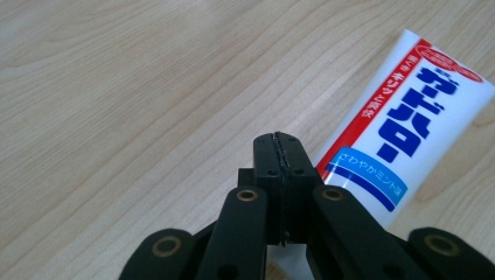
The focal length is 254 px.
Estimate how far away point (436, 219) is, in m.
0.124
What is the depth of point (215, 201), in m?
0.132
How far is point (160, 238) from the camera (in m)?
0.059
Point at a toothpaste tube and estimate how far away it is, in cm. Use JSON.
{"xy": [403, 137], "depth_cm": 11.8}
